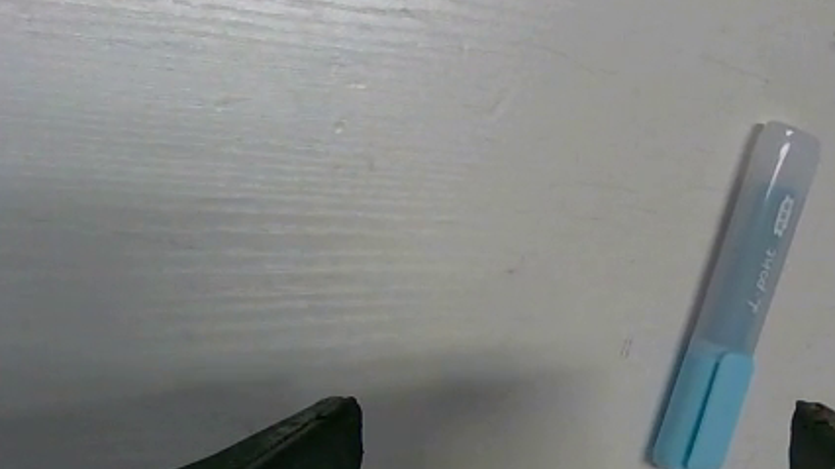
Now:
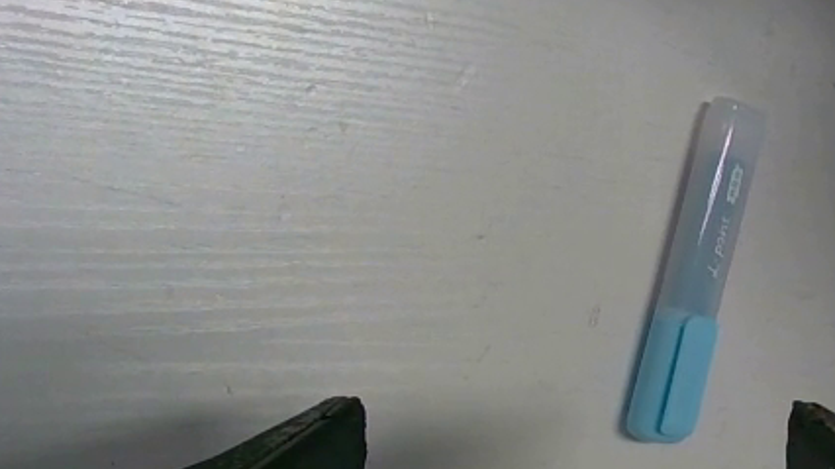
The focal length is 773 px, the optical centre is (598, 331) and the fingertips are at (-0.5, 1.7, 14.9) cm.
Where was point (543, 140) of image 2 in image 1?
[581, 170]
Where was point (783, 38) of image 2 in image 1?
out of view
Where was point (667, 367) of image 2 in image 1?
[699, 403]
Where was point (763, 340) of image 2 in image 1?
[802, 367]
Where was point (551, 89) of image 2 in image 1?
[592, 116]
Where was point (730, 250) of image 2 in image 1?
[773, 283]
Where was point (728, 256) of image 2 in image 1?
[770, 289]
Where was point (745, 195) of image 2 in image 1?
[794, 225]
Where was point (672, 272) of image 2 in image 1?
[710, 306]
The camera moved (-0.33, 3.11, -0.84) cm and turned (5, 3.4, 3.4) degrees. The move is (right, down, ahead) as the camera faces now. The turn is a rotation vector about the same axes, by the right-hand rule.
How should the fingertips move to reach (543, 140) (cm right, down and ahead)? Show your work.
Same point in image 1: (581, 170)
Lens distortion: small
Without the rotation = (581, 170) rotated by (-5, -3.4, -3.4) degrees = (528, 241)
Shift in y = 241 - 140 = 101 px
Pixels from centre = 241 - 331 = -90 px
Depth = (focal length × move down - pixels from centre × move ahead) / shift = (773 × 3.11 - (-90) × (-0.84)) / 101 = (2404.03 - 75.6) / 101 = 2328.43 / 101 = 23.1 cm
Right of the camera = (x - centre x) × depth / focal length = (543 - 598) × 23.1 / 773 = -1.6 cm
Down from the camera = (y - centre y) × depth / focal length = (140 - 331) × 23.1 / 773 = -5.7 cm
From the fingertips = (right, down, depth) - fingertips = (-1.6, -5.7, 23.1) - (-0.5, 1.7, 14.9) = (-1.1, -7.4, 8.2) cm
Between the fingers? no
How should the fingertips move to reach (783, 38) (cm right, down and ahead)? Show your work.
Same point in image 1: out of view, so can't triangulate
Depth ≈ 27.8 cm
Right of the camera = (x - centre x) × depth / focal length = (783 - 598) × 27.8 / 773 = 6.7 cm
Down from the camera = (y - centre y) × depth / focal length = (38 - 331) × 27.8 / 773 = -10.5 cm
From the fingertips = (right, down, depth) - fingertips = (6.7, -10.5, 27.8) - (-0.5, 1.7, 14.9) = (7.2, -12.2, 12.9) cm
Between the fingers? no
